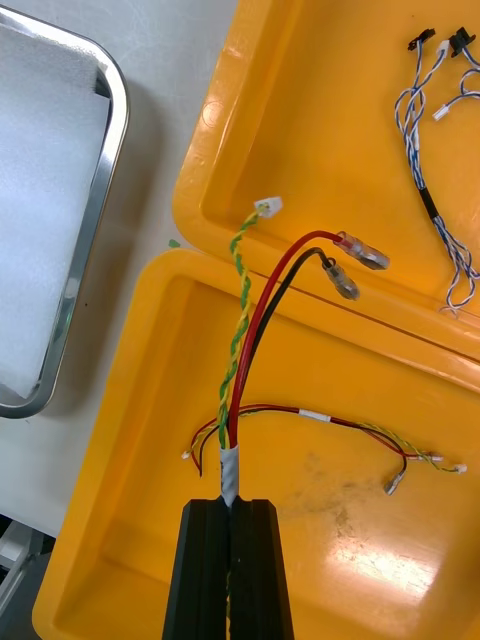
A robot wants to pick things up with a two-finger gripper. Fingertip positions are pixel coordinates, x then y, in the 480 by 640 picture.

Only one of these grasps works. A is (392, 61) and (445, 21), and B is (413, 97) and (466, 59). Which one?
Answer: A

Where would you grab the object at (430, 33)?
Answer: [[406, 21], [429, 63]]

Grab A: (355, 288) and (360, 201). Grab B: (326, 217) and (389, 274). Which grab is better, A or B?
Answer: B

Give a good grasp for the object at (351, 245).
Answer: [[325, 215], [382, 285]]

